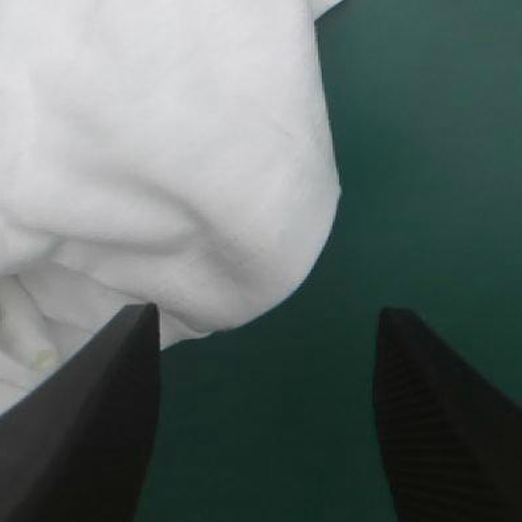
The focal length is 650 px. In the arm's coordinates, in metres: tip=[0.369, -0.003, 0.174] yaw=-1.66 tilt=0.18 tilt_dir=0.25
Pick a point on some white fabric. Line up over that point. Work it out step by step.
White fabric: pixel (82, 126)
Spot straight below the gripper: (277, 259)
Offset right in the image ≈ -0.054 m
Offset up in the image ≈ 0.033 m
Image right, in the arm's axes = (cos(yaw), sin(yaw)) = (cos(-1.66), sin(-1.66)) = (-0.089, -0.996)
Image up, in the arm's axes = (-sin(yaw), cos(yaw)) = (0.996, -0.089)
Move = offset right × image right + offset up × image up = -0.054 × (-0.089, -0.996) + 0.033 × (0.996, -0.089) = (0.038, 0.051) m
Target = tip + move = (0.369, -0.003) + (0.038, 0.051) = (0.407, 0.048) m
Distance to move = √(0.038² + 0.051²) = 0.064 m
Lined up already (within 0.02 m)? 0.064 ≥ 0.02, so no
